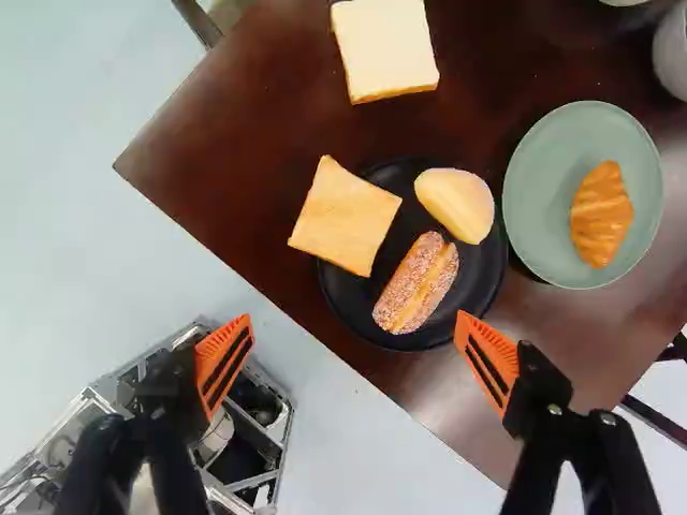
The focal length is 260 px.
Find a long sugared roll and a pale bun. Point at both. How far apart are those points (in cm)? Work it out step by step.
Long sugared roll: pixel (417, 283), depth ≈ 29.6 cm
Pale bun: pixel (457, 204), depth ≈ 29.3 cm
Difference in the image plane ≈ 10.2 cm
Depth difference = 29.6 − 29.3 = 0.3 cm
Distance = √(difference in the image plane² + depth difference²) = √(10.2² + 0.3²) = 10.2 cm
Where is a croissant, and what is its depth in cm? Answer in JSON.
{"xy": [602, 216], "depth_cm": 32.5}
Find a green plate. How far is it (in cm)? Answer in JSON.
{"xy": [537, 243], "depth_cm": 34.8}
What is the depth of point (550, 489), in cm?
7.8
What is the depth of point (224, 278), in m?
0.985
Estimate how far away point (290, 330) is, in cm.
104.5
